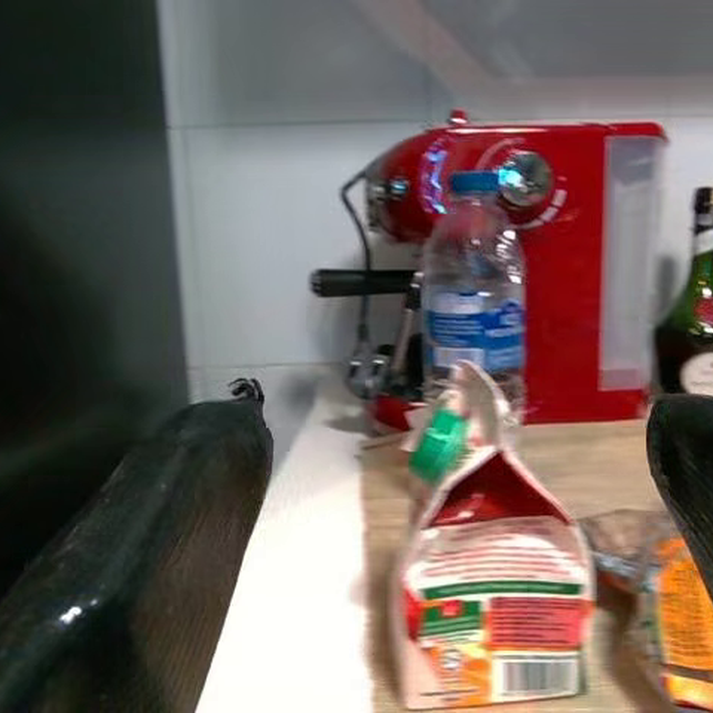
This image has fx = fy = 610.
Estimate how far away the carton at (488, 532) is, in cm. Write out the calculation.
True size ≈ 5.9 cm
Endpoints: (408, 540), (575, 524)
Apparent size = √((575 − 408)² + (540 − 524)²) = 168 px
Distance = focal length × true size ÷ apparent size = 610 × 5.9 ÷ 168 = 21.4 cm
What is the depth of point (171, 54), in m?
0.650
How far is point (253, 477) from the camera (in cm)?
9.1
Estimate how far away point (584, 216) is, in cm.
49.2
